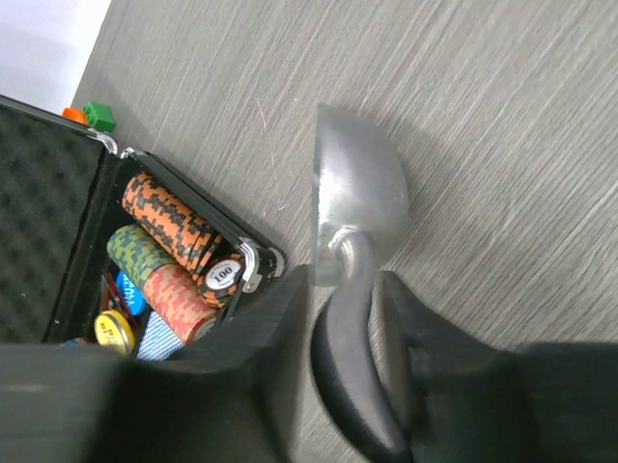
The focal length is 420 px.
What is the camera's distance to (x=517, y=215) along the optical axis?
0.690 ft

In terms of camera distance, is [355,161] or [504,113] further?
[504,113]

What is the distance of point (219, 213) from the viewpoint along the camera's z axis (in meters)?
0.31

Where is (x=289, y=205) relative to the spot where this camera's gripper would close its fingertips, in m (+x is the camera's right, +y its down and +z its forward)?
(-0.026, -0.036, 0.162)

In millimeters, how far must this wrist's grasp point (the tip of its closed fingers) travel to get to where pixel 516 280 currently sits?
114

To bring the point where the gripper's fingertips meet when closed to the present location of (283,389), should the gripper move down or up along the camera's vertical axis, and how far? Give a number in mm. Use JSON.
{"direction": "down", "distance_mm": 24}

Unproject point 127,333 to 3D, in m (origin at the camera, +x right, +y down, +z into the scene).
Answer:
(-0.164, 0.093, 0.396)

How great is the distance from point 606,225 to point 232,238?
0.22 m

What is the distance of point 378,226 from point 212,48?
28.7cm

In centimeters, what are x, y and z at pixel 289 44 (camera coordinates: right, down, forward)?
(-1.5, -14.4, 32.5)

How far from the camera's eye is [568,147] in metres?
0.20

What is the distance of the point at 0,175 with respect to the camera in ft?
1.28

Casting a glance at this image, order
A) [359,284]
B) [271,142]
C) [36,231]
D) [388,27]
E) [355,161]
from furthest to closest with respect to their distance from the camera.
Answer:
[36,231] > [271,142] > [388,27] > [355,161] > [359,284]

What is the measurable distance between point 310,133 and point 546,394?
28.2cm

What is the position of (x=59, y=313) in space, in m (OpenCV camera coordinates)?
(-0.248, 0.082, 0.441)

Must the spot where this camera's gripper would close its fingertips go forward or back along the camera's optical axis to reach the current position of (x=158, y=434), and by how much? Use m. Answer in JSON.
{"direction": "back", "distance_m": 0.100}

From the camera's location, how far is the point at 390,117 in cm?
26.3

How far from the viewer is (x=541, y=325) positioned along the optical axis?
0.20m

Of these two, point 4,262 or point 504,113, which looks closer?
point 504,113

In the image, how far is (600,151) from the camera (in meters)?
0.19

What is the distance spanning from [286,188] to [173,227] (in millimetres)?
93

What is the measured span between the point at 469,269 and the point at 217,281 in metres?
0.17

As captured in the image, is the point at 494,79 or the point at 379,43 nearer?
the point at 494,79

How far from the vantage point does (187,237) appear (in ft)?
1.05

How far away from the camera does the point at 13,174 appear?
0.39 m

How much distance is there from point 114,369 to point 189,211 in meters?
0.30

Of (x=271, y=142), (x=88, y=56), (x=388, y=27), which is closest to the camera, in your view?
(x=388, y=27)
